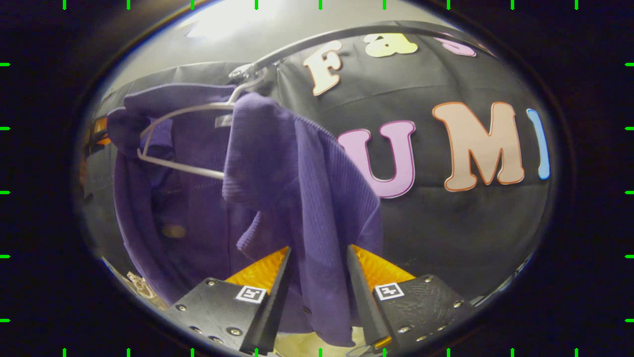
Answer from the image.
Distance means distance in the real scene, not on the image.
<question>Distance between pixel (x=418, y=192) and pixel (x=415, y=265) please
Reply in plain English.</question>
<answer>Roughly 32.2cm.</answer>
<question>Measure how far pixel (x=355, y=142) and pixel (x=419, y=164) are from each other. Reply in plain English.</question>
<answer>Best guess: 25.1cm.</answer>
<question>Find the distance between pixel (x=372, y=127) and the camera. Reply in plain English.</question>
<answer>Somewhere near 50.3cm.</answer>
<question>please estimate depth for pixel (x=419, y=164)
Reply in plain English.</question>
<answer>The depth is 41.6cm.</answer>
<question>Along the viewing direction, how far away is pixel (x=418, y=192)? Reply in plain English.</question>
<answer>Looks like 43.4cm.</answer>
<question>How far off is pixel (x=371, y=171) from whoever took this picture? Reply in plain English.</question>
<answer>Roughly 54.1cm from the viewpoint.</answer>
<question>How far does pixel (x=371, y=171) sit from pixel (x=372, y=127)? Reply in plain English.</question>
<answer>It comes to 18.1cm.</answer>
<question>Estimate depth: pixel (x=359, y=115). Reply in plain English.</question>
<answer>Somewhere near 53.0cm.</answer>
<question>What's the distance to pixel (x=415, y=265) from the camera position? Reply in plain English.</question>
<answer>The camera is 44.3cm from pixel (x=415, y=265).</answer>
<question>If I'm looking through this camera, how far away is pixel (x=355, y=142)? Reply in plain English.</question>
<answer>It's roughly 56.2cm from the lens.</answer>
